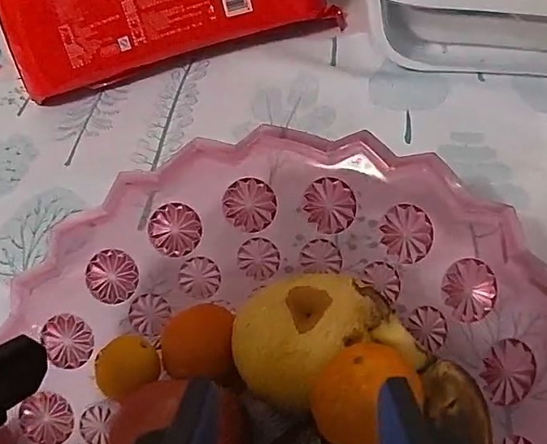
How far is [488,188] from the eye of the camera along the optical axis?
29.7 centimetres

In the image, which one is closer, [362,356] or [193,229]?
[362,356]

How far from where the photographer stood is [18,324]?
22.7 cm

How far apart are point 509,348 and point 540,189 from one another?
141mm

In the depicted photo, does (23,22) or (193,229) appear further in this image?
(23,22)

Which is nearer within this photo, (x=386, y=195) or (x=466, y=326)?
(x=466, y=326)

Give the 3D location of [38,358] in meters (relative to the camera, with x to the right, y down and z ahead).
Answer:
(-0.068, 0.038, 0.128)

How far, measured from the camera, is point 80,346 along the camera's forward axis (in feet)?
0.80

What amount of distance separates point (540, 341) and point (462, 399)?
4.5cm

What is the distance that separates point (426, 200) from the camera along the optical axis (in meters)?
0.23

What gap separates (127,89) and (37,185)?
0.12 meters

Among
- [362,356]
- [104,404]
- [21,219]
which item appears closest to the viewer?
[362,356]

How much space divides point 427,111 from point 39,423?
319 millimetres

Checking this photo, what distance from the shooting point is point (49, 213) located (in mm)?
360

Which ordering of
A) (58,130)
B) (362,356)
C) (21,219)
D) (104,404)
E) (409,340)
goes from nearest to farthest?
(362,356) < (409,340) < (104,404) < (21,219) < (58,130)

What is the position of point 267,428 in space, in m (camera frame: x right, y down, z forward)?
(-0.003, 0.095, 0.215)

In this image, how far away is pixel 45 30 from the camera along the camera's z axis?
382mm

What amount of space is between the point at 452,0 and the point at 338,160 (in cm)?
15.0

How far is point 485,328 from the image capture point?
0.21 metres

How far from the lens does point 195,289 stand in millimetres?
270

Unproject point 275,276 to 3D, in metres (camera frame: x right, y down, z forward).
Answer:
(0.001, 0.030, 0.269)

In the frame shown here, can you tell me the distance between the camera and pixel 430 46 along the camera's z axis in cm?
35.7

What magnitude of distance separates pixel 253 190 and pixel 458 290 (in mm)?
118
